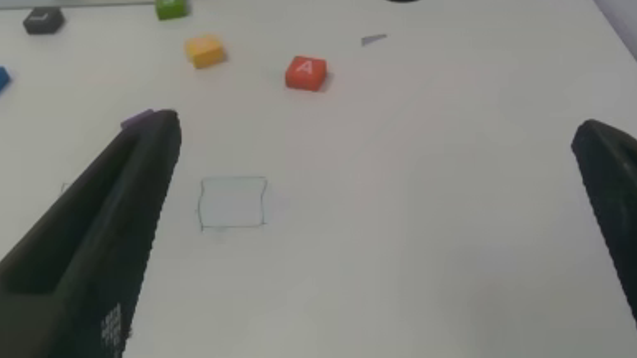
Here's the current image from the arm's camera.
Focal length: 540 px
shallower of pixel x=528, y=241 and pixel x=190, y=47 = Pixel x=528, y=241
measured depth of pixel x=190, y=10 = 59.0 cm
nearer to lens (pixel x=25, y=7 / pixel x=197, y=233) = Pixel x=197, y=233
